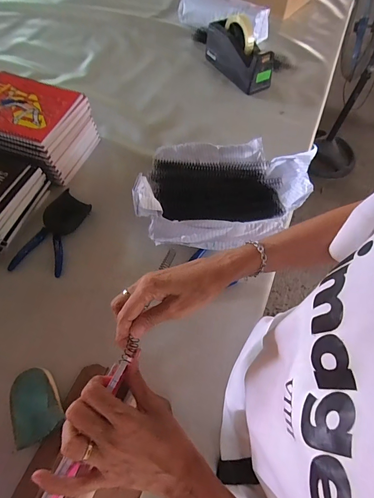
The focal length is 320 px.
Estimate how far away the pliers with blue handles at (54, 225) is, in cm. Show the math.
Endpoints: (66, 189), (12, 271)
Real size ~ 17.4 cm
Apparent size = sqrt((66 - 12)**2 + (271 - 189)**2) = 98 px
Depth = focal length * real size / apparent size = 320 * 17.4 / 98 = 56.8 cm
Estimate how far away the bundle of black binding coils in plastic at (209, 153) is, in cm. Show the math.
Endpoints: (132, 200), (313, 189)
Real size ~ 34.6 cm
Apparent size = sqrt((313 - 132)**2 + (200 - 189)**2) = 181 px
Depth = focal length * real size / apparent size = 320 * 34.6 / 181 = 61.2 cm
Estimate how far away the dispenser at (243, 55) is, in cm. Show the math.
Endpoints: (215, 22), (265, 90)
Real size ~ 22.0 cm
Apparent size = sqrt((265 - 215)**2 + (90 - 22)**2) = 84 px
Depth = focal length * real size / apparent size = 320 * 22.0 / 84 = 83.8 cm
